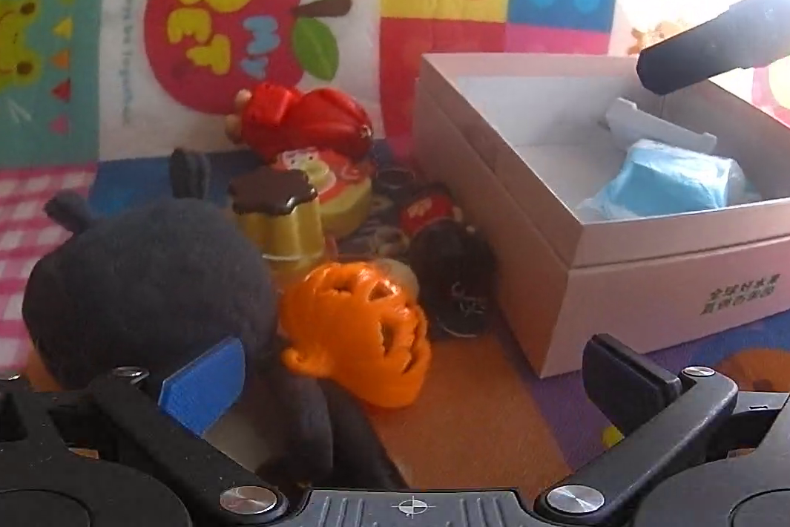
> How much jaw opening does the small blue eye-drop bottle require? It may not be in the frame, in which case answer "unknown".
unknown
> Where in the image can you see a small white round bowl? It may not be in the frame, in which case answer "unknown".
unknown
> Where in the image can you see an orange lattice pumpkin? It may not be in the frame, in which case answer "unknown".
[365, 331]
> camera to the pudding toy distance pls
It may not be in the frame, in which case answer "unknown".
22.1 centimeters.
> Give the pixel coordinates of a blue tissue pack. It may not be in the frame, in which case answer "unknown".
[669, 179]
